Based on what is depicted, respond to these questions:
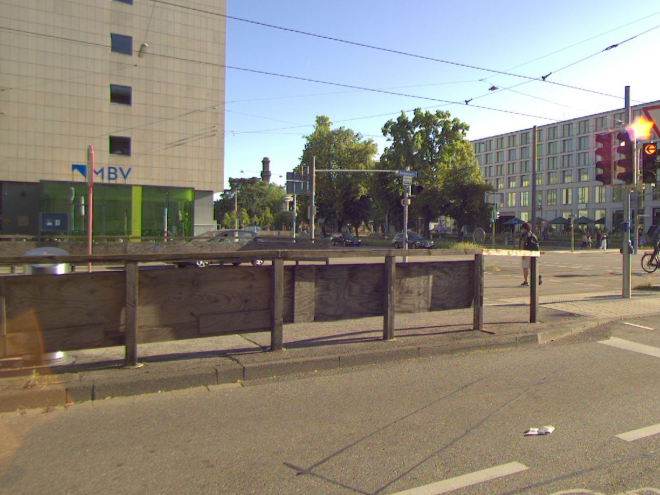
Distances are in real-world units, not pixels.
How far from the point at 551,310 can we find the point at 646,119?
4757 mm

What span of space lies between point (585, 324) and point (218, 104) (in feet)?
118

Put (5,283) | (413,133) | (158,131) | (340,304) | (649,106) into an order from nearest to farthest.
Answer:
(5,283), (340,304), (649,106), (158,131), (413,133)

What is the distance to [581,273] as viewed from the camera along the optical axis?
16746mm

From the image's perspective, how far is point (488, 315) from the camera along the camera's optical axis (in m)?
8.09

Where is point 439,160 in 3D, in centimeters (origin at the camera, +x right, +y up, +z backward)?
(1244, 938, -5877)

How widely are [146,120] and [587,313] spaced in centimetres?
3506

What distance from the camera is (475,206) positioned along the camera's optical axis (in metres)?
56.9

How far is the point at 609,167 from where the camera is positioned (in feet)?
35.1

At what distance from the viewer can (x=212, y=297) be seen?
5.62m

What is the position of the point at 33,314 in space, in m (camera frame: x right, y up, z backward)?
(-2.58, -0.56, -5.00)

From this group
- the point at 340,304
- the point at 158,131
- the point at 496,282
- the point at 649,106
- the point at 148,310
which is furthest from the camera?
the point at 158,131

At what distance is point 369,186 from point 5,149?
46894mm

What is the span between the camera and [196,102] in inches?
1539

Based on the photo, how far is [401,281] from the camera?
6.57 meters

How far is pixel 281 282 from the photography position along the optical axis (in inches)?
234

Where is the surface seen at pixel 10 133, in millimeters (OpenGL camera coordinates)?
(-19507, 6798, -34772)

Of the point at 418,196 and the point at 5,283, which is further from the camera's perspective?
the point at 418,196

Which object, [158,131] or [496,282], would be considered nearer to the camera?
[496,282]

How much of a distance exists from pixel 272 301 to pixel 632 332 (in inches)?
202

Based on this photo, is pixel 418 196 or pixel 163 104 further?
pixel 418 196

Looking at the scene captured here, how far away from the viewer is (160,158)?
38324 millimetres

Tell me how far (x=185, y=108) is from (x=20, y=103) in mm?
9721
